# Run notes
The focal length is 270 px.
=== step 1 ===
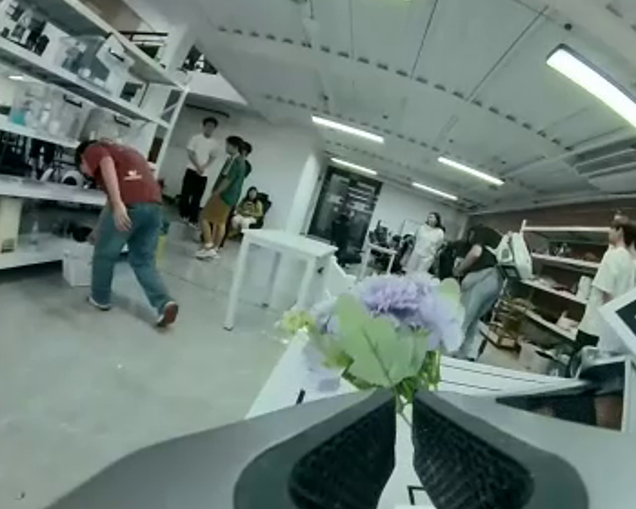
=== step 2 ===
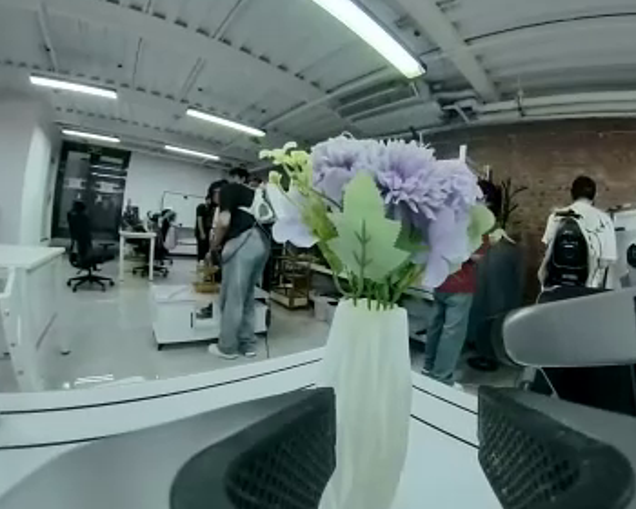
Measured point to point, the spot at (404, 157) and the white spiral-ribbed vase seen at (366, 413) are 0.16 metres apart.
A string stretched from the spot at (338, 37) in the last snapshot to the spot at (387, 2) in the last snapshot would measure 0.67 metres.
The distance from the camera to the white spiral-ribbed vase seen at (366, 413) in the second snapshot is 0.15 metres.
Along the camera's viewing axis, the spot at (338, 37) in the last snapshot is 2.23 metres out.
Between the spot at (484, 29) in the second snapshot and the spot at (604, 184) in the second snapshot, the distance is 1.74 metres.
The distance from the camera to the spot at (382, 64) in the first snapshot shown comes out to 2.78 metres.
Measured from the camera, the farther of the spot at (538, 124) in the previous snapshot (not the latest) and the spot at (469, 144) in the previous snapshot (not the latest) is the spot at (469, 144) in the previous snapshot (not the latest).
